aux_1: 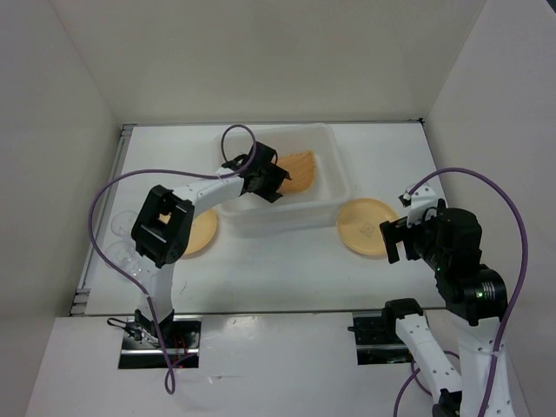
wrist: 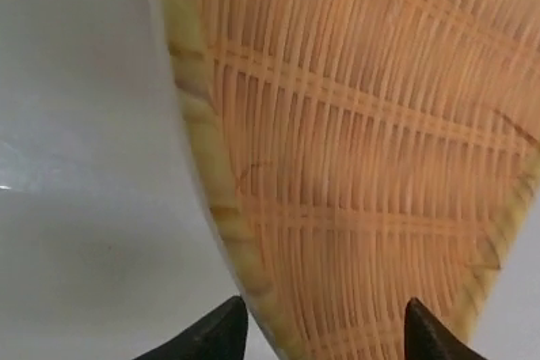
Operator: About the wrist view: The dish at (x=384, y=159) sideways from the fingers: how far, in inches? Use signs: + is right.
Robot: +0.8
